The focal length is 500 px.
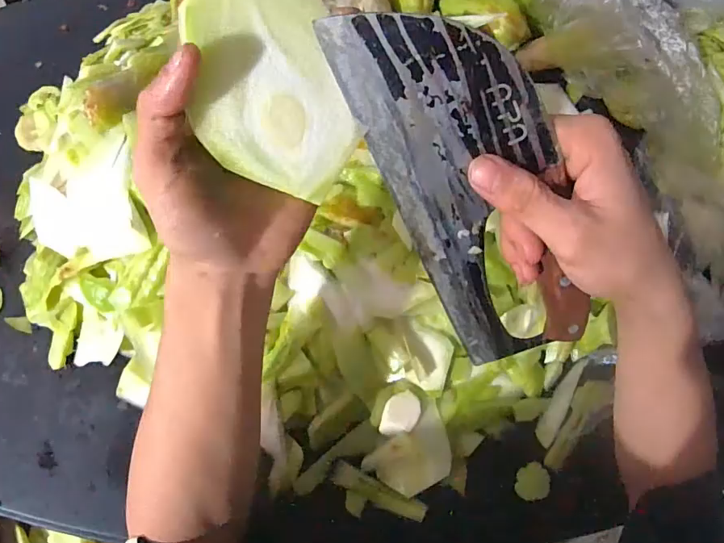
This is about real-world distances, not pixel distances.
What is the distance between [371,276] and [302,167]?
7.19 inches

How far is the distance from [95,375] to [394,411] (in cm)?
26.7

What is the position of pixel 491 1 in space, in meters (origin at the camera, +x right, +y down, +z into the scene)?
(0.165, -0.303, 0.500)

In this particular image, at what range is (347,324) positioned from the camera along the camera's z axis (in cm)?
39.2

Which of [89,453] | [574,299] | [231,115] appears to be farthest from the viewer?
[89,453]

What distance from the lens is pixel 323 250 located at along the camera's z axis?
0.379 m

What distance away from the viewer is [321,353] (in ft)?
1.276

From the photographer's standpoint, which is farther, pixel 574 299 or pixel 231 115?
pixel 574 299

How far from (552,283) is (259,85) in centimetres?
18.2

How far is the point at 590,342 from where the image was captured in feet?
1.339

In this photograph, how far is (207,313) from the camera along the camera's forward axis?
0.238 meters

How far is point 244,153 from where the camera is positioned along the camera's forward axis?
0.202m

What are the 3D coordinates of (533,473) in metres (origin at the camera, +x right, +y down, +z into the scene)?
(0.152, 0.171, 0.381)

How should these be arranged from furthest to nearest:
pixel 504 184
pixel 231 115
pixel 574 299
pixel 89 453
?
pixel 89 453 → pixel 574 299 → pixel 504 184 → pixel 231 115

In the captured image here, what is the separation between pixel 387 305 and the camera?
0.390 metres

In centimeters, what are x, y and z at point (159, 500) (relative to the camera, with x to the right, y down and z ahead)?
(-11.8, 14.7, 26.7)

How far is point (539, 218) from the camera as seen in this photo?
0.214 meters

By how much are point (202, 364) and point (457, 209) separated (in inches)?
6.04

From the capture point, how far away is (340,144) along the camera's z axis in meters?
0.216

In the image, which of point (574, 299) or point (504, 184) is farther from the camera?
point (574, 299)

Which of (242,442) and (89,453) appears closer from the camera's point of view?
(242,442)

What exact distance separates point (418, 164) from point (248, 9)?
0.338 ft

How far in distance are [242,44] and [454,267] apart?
15.7cm
